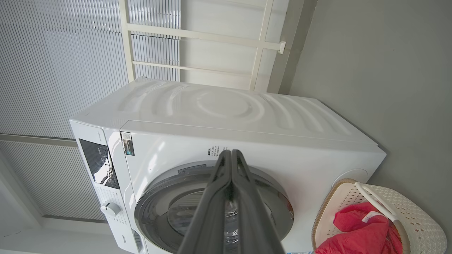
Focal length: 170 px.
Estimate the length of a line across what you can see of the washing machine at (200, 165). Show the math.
True size ≈ 77.0 cm
Edge pixels: (85, 165), (378, 165)
Size in the image = 378 − 85 = 293 px
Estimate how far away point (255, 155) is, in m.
0.43
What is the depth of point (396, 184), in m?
0.45
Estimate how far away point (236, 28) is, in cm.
112.3
